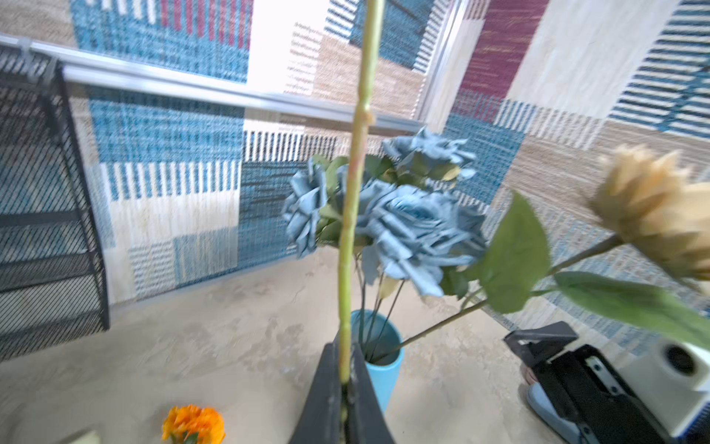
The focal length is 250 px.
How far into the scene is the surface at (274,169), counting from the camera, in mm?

Depth: 576mm.

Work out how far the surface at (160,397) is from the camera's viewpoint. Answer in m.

Approximately 0.359m.

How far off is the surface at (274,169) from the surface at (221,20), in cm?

I'd say 26.7cm.

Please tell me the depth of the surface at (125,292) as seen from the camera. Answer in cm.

The camera is 47.6cm from the surface at (125,292).

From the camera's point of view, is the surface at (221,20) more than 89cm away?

No

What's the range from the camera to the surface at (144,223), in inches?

The camera is 17.8in from the surface at (144,223).

